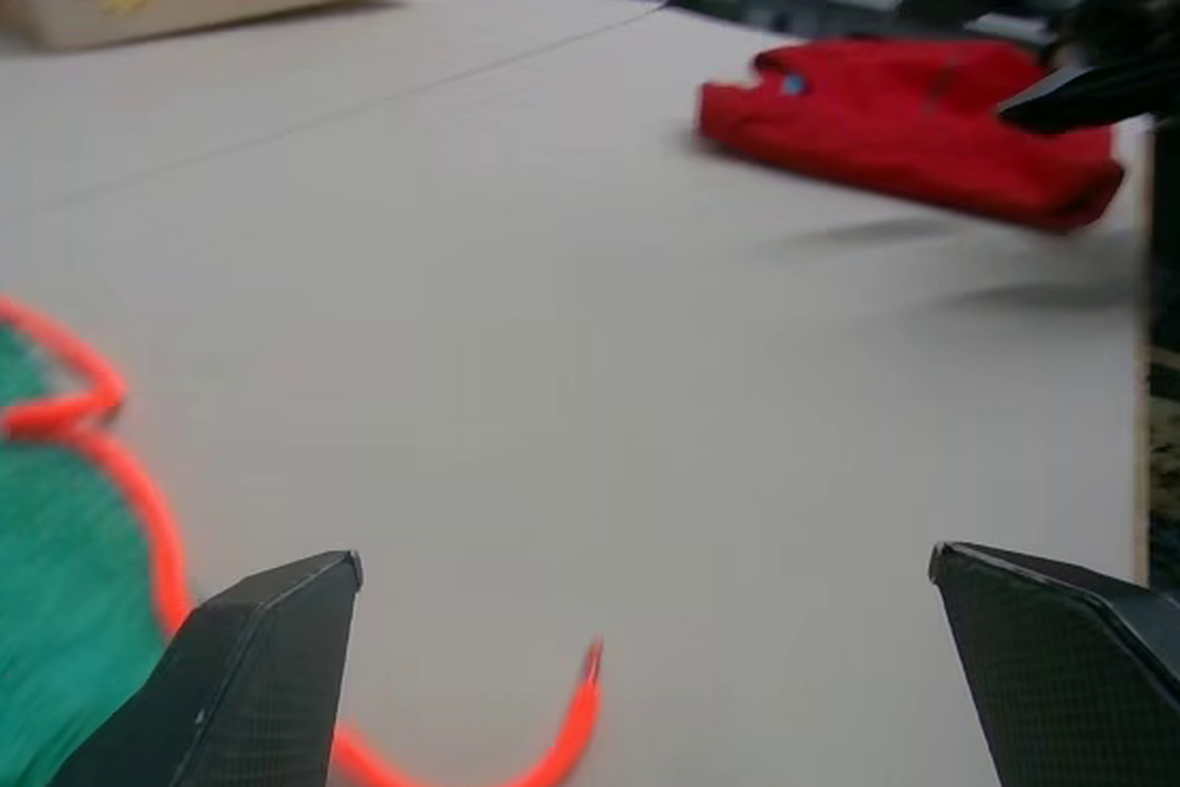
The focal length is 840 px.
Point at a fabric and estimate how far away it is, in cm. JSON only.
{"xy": [887, 115], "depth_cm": 42.5}
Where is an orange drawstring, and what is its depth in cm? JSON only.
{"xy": [66, 422], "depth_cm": 19.8}
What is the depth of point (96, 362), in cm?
22.9
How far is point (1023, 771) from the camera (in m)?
0.081
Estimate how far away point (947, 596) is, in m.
0.097
